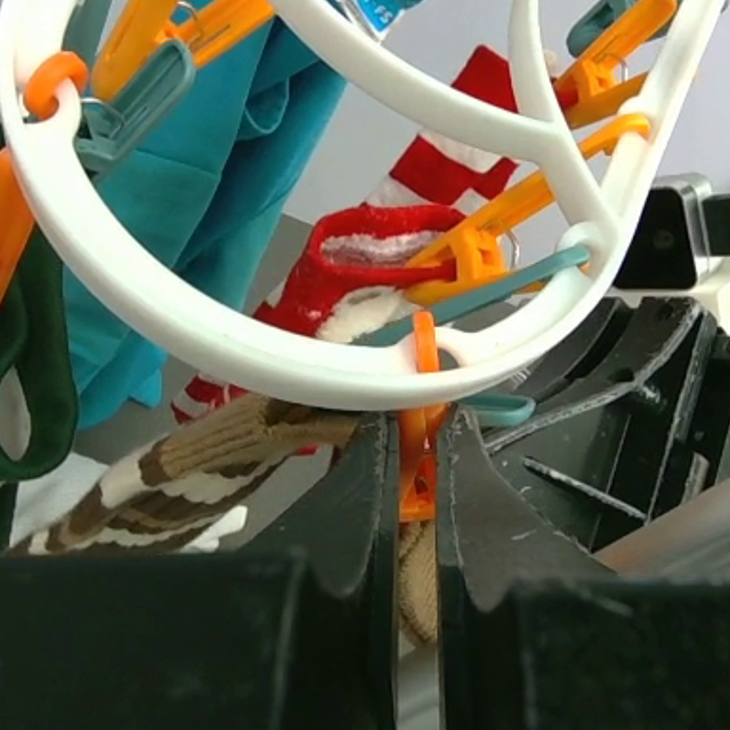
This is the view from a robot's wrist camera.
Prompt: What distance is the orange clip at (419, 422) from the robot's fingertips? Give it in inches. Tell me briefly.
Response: The distance separating the orange clip at (419, 422) from the fingertips is 0.5 inches.

